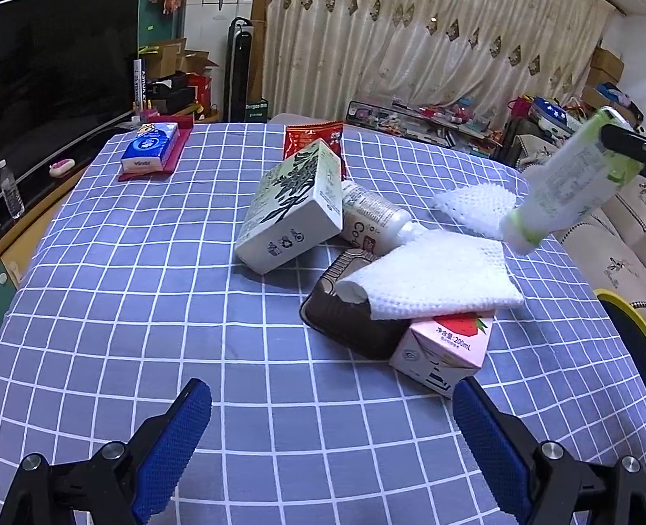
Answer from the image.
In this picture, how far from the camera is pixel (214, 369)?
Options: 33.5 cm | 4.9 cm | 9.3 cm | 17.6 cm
17.6 cm
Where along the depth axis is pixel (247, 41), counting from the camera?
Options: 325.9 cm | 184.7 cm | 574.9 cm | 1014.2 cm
184.7 cm
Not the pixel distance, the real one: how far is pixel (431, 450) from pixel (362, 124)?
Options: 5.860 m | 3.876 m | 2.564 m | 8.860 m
2.564 m
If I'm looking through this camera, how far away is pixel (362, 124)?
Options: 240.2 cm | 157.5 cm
240.2 cm
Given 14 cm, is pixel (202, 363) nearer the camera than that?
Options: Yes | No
No
